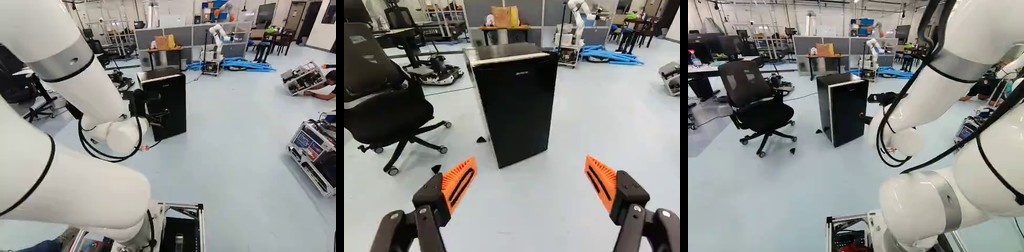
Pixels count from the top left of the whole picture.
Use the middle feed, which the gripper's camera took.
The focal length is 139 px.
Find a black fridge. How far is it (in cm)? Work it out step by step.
Position in the image: (520, 109)
Opposite edges: (482, 108), (554, 87)
Apparent size = sqrt((554 - 482)^2 + (108 - 87)^2) = 75 px
Real size: about 45.8 cm
Distance = focal length * real size / apparent size = 139 * 45.8 / 75 = 84.9 cm
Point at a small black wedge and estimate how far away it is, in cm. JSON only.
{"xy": [481, 139], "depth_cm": 138.3}
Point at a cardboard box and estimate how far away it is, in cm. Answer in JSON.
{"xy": [500, 16], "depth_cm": 238.6}
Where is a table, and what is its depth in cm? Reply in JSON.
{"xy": [508, 28], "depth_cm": 254.6}
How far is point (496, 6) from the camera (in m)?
2.628
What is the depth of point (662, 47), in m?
4.785
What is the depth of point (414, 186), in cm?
102.9
